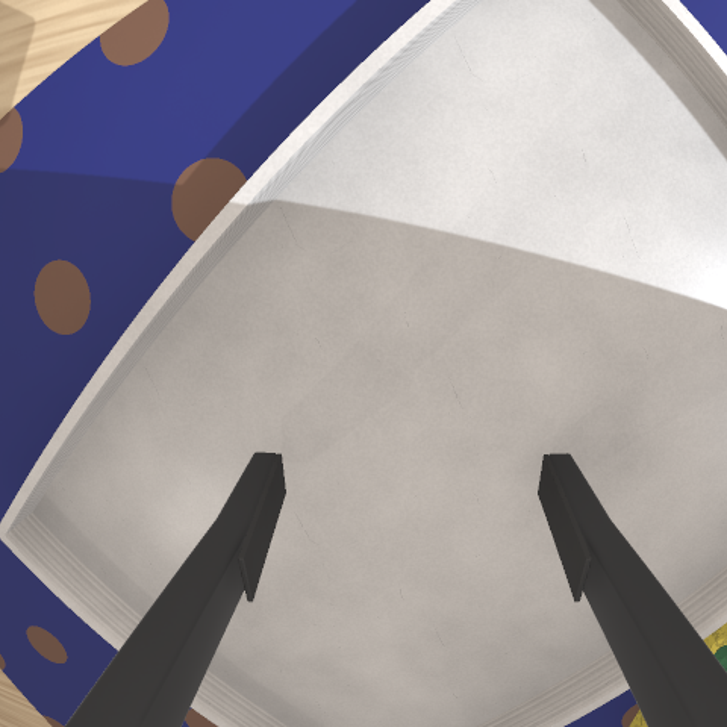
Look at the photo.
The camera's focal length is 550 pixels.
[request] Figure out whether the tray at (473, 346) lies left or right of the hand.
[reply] Right.
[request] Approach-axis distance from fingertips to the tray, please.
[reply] Approx. 8 millimeters.
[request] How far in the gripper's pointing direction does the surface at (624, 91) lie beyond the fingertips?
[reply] Approx. 13 millimeters.
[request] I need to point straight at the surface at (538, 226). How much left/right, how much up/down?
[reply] Right by 29 millimeters and up by 61 millimeters.
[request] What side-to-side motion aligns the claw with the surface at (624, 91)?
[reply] Right by 49 millimeters.
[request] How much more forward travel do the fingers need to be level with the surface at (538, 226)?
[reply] Approx. 11 millimeters.
